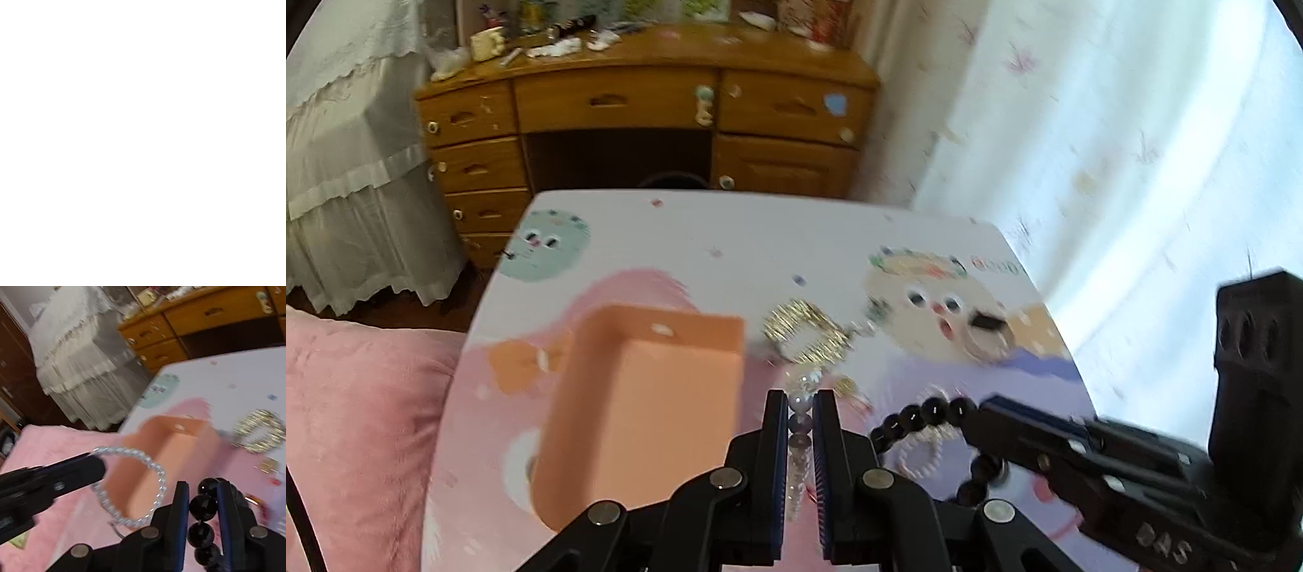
Judge whether the box near (x=164, y=447) lies more than 750 millimeters away from the camera. True or false? false
Is it more than 1400 millimeters from the camera to point (x=42, y=328)? True or false? true
Need depth of point (x=272, y=342) from the camera. Use a full sentence. The image puts point (x=272, y=342) at a depth of 776 millimeters.
What's farther from the viewpoint: point (x=203, y=382) or point (x=233, y=468)? Use a full sentence. Of the pair point (x=203, y=382) and point (x=233, y=468), the one farther out is point (x=203, y=382).
Give me the range from the camera to point (x=143, y=435). Use a full sentence. The scene depth at point (x=143, y=435) is 388 millimeters.
Which has the lower depth value, point (x=144, y=326) or point (x=284, y=380)? Use a full sentence. Depth-wise, of point (x=144, y=326) and point (x=284, y=380), the nearer is point (x=284, y=380).
Estimate the real-world distance between the box near (x=164, y=447) and point (x=272, y=342). Use a full sentence. The box near (x=164, y=447) and point (x=272, y=342) sit about 724 millimeters from each other.
